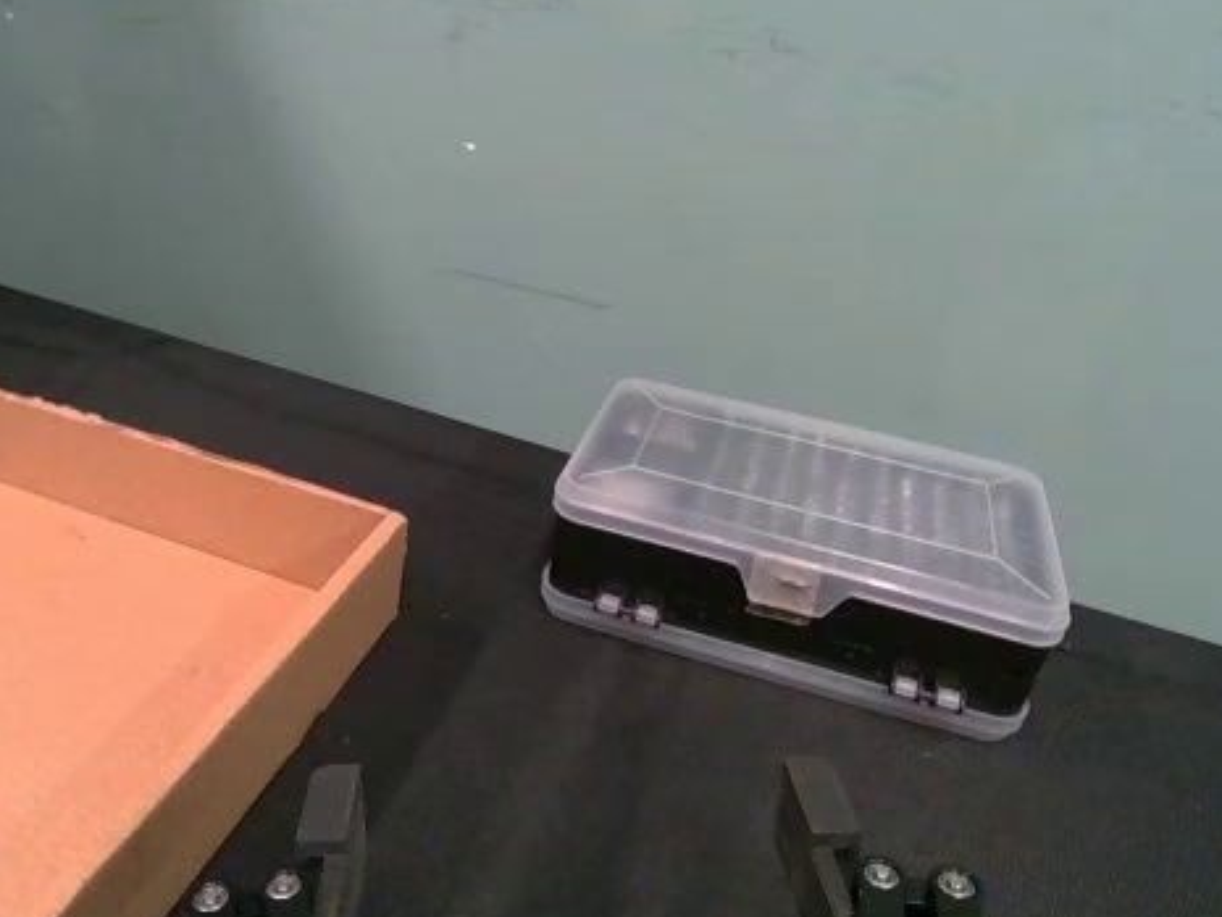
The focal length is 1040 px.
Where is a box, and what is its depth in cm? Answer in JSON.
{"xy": [879, 574], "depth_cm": 30.4}
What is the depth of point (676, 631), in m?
0.335
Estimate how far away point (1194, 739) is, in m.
0.323
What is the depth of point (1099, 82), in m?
0.530
